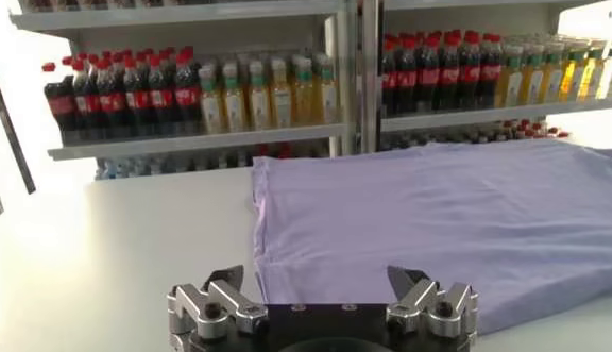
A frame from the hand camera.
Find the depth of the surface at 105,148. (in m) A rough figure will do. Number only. 1.01
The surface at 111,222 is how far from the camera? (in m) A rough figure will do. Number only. 0.41
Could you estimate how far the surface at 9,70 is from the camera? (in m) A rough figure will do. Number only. 1.42
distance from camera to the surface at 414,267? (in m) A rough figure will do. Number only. 0.31
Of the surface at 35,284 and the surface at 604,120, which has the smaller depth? surface at 35,284
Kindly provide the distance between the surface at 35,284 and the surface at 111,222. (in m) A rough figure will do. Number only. 0.11
